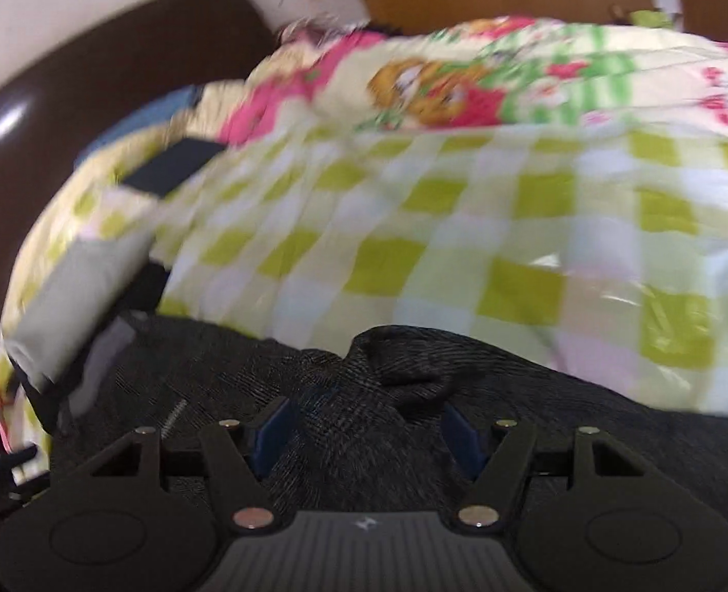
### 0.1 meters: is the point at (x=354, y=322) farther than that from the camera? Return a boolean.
True

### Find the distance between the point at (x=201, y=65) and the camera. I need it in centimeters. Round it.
103 centimeters

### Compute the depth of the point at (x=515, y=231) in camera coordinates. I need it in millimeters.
258 millimeters

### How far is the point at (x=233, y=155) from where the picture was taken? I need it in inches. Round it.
25 inches

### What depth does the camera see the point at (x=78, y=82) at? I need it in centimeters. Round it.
74 centimeters

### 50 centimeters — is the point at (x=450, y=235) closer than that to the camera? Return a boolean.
True

